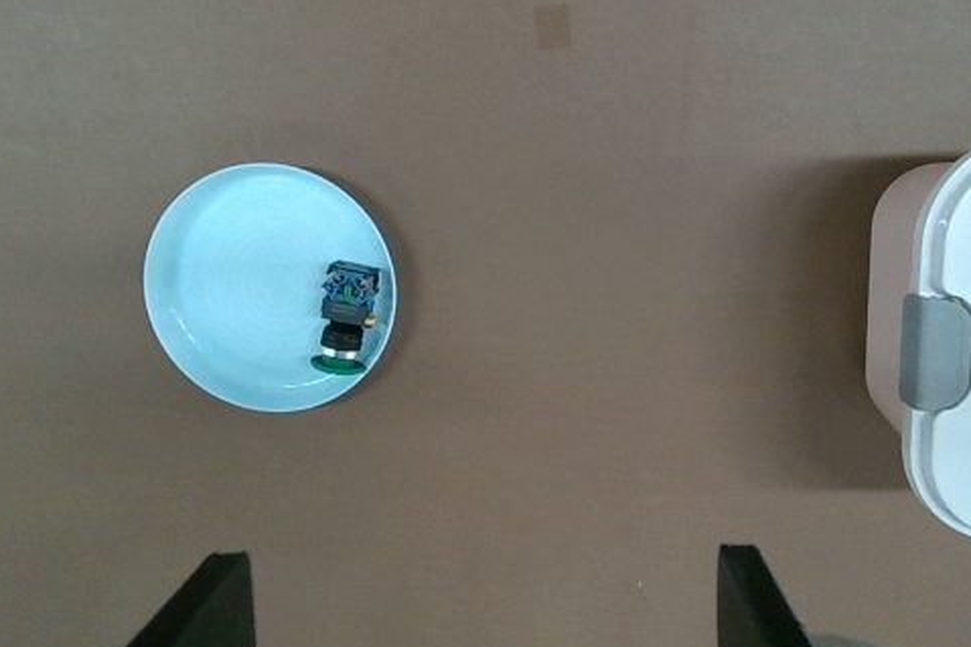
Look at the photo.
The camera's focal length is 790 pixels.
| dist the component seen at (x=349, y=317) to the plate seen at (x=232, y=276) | 10.2 cm |
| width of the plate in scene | 18.4 cm |
